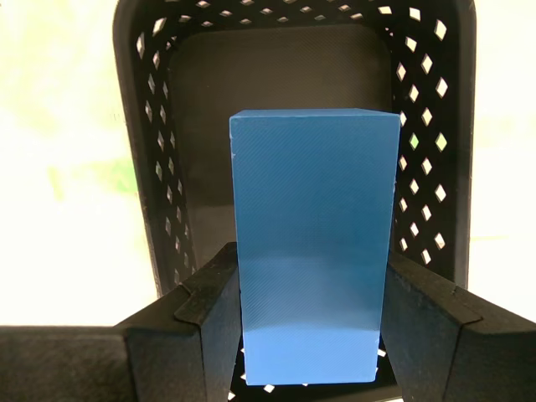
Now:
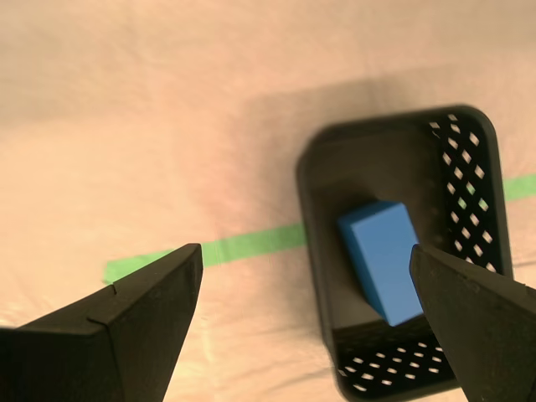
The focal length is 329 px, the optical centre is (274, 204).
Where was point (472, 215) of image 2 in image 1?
[425, 160]
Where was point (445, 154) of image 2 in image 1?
[400, 66]
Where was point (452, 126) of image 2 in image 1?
[412, 9]
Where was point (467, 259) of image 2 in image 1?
[413, 226]
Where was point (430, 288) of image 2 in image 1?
on the gripper
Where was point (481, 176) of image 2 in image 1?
[442, 93]
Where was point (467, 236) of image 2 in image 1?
[415, 191]
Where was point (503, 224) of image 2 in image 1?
[465, 172]
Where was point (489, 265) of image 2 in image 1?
[438, 234]
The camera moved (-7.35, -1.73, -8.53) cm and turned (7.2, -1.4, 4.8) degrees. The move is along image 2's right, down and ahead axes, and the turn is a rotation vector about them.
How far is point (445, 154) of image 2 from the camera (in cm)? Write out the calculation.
Match in image 1: (400, 66)
Lens distortion: small
Corrected for the turn = (400, 66) rotated by (-7.2, 1.4, -4.8) degrees = (393, 102)
Parallax in x = 393 - 445 = -52 px
Pixels from centre = 393 - 274 = 119 px
Depth = (focal length * move right - pixels from centre * move ahead) / parallax = (329 * (-7.35) - 119 * (-8.53)) / (-52) = (-2418.15 - (-1015.07)) / (-52) = -1403.08 / (-52) = 27.0 cm
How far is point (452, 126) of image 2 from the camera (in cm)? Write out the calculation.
Match in image 1: (412, 9)
Lens distortion: small
Corrected for the turn = (412, 9) rotated by (-7.2, 1.4, -4.8) degrees = (398, 49)
Parallax in y = 49 - 126 = -77 px
Pixels from centre = 49 - 204 = -155 px
Depth = (focal length * move down - pixels from centre * move ahead) / parallax = (329 * (-1.73) - (-155) * (-8.53)) / (-77) = (-569.17 - 1322.15) / (-77) = -1891.32 / (-77) = 24.6 cm
